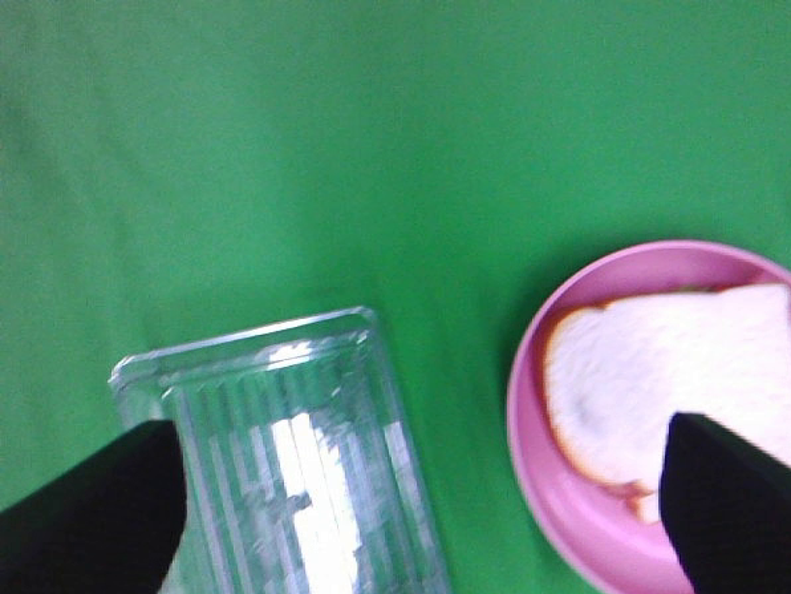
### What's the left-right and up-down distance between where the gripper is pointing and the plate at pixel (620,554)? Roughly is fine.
Right by 11 centimeters, down by 18 centimeters

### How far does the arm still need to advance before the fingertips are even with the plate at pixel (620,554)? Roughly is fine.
About 17 centimeters

